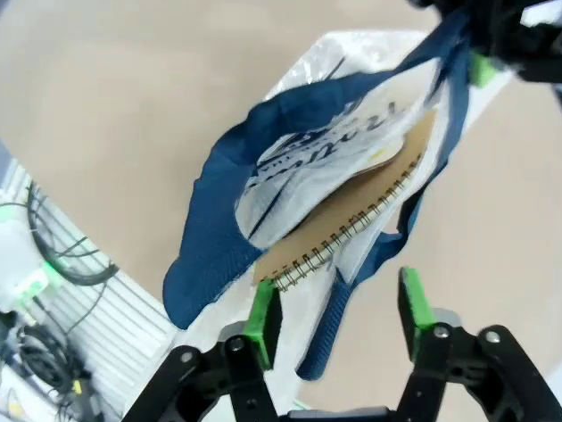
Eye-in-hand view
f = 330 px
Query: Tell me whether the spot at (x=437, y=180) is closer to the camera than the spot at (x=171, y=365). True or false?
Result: False.
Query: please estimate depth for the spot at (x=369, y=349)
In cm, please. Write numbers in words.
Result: Forty-one centimetres.
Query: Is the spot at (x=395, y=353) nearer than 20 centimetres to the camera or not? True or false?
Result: False.
